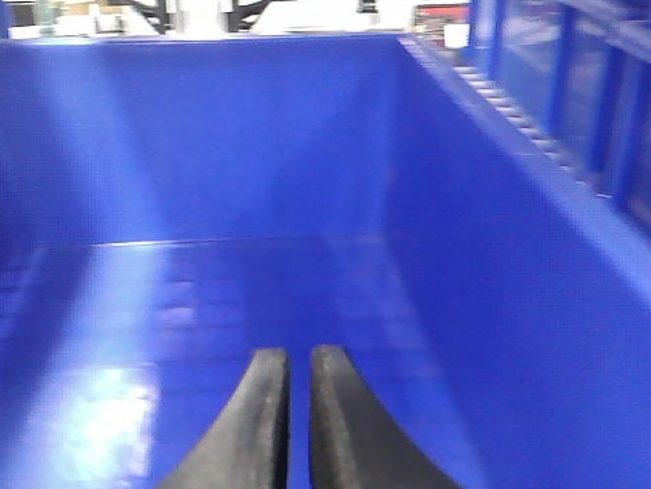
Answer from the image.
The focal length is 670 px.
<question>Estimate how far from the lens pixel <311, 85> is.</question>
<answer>506 mm</answer>
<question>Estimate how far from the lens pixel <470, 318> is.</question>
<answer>378 mm</answer>
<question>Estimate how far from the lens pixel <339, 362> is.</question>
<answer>93 mm</answer>
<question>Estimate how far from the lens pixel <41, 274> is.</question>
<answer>514 mm</answer>
